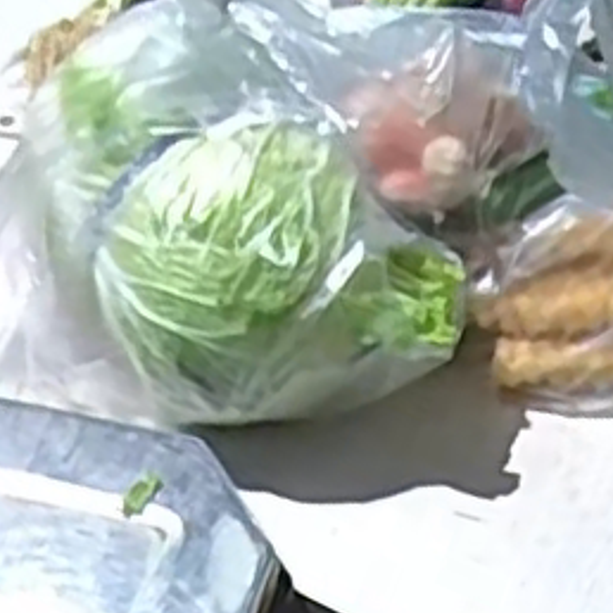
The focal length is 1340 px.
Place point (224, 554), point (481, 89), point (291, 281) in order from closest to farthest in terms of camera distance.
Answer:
point (224, 554) < point (291, 281) < point (481, 89)

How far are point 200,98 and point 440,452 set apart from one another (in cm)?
23.8

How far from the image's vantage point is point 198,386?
0.707 m

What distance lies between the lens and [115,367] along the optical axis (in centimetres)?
72.8

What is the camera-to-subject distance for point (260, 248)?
2.221 feet

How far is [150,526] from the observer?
1.816ft

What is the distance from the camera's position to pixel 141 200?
701 mm

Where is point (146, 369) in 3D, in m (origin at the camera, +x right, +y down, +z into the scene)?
(-0.085, 0.034, 0.712)

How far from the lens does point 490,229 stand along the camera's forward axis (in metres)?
0.784

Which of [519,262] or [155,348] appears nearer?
[155,348]

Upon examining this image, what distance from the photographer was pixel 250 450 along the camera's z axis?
0.745m

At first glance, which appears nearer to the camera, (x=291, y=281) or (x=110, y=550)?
(x=110, y=550)

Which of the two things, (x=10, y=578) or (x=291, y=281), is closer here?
(x=10, y=578)

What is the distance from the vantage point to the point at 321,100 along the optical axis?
0.709 meters

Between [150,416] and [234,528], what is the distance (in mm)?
204

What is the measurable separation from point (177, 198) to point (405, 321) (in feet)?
0.434

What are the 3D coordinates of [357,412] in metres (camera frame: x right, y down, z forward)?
(0.029, 0.060, 0.762)

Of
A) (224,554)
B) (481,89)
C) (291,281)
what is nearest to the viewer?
(224,554)

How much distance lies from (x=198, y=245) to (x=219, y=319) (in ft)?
0.127

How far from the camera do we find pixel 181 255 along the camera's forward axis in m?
0.685

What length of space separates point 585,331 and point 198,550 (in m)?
0.320

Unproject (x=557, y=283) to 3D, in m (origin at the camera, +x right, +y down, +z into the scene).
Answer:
(0.147, -0.013, 0.782)

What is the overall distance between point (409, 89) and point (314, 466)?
21.4 centimetres
